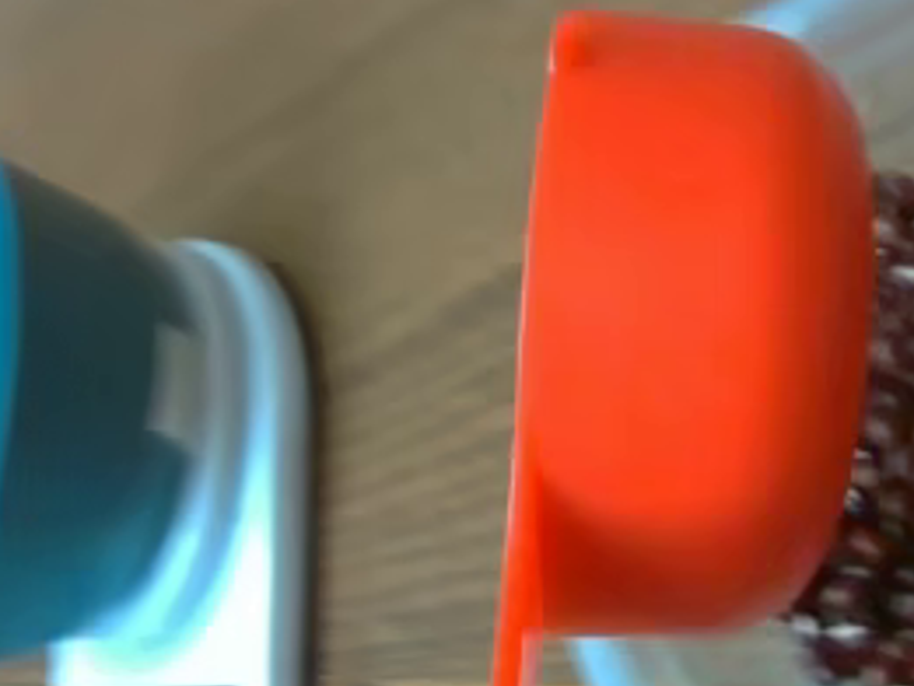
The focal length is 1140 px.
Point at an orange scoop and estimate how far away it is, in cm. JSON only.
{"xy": [695, 309], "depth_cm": 9.1}
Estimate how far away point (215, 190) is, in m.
0.46
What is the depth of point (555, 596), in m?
0.10
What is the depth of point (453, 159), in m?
0.34
